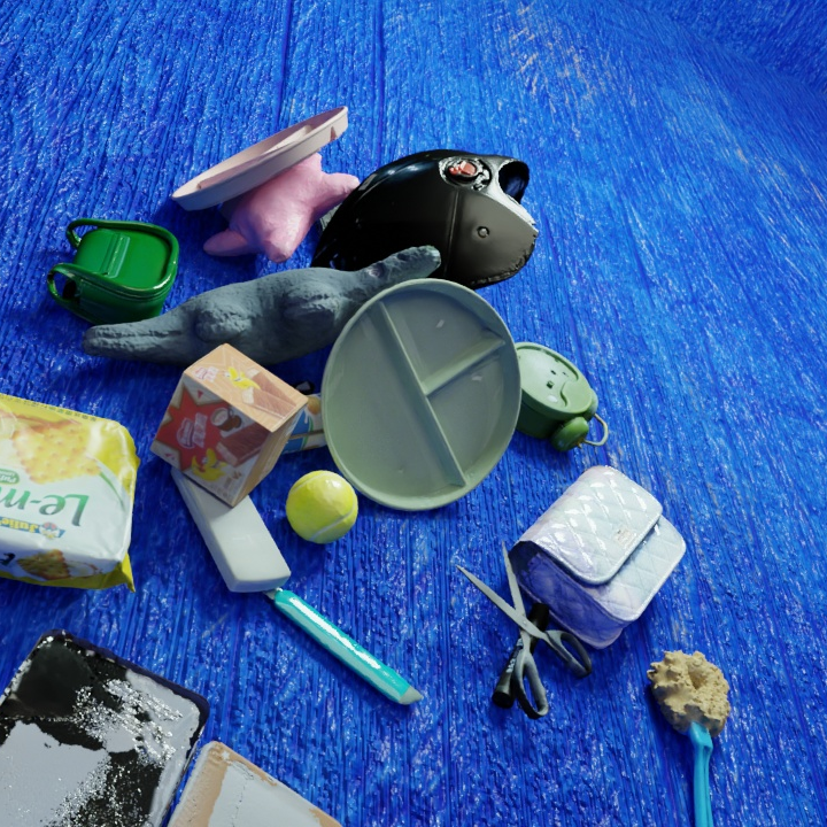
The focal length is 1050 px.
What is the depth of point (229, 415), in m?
0.895
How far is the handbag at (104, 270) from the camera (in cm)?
107.2
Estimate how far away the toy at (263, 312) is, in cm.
105.0
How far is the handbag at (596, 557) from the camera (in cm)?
106.9
